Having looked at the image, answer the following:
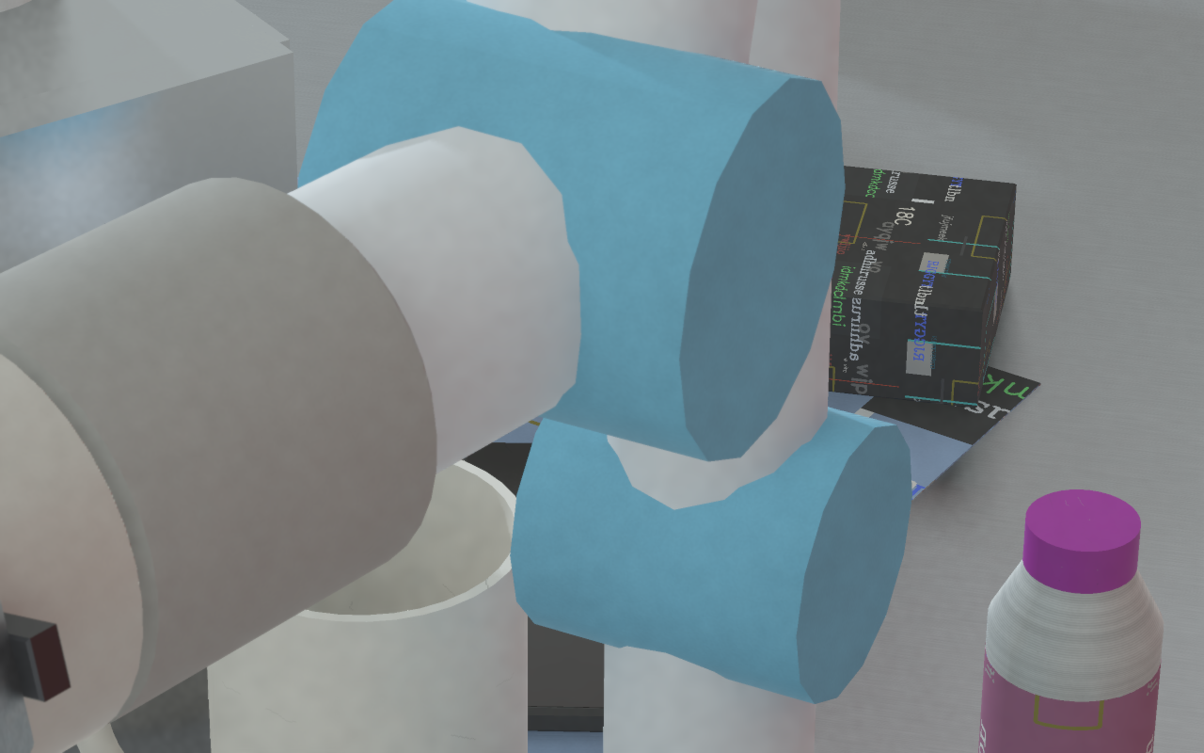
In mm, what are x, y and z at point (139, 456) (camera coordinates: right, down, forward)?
(-67, 12, 626)

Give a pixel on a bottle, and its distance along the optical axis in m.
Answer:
(1073, 635), 1.112 m

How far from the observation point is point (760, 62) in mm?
916

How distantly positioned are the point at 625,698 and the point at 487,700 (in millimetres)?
84

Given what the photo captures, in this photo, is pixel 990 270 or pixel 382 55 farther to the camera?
pixel 990 270

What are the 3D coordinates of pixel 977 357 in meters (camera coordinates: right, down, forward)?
(0.118, -0.006, 1.348)

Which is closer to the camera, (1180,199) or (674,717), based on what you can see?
(674,717)

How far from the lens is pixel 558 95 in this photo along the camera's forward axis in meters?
0.713

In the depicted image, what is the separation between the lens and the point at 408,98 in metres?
0.718

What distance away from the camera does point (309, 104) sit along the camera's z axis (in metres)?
1.536

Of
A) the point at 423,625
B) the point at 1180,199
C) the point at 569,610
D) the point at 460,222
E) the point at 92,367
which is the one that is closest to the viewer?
the point at 92,367

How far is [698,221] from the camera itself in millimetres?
695

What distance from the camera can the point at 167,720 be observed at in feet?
3.850

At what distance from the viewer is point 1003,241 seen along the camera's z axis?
1385 mm

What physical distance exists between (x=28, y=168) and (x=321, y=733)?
159 millimetres

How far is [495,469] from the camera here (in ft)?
4.297

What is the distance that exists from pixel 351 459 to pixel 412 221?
50 millimetres

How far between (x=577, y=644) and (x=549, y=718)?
0.034m
